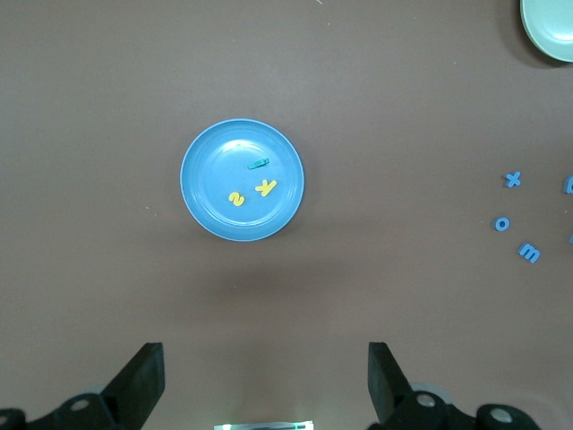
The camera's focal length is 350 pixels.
Edge to edge, how wide is the blue plate near 242,167? I need it in centimeters. Digits only. -> 19.6
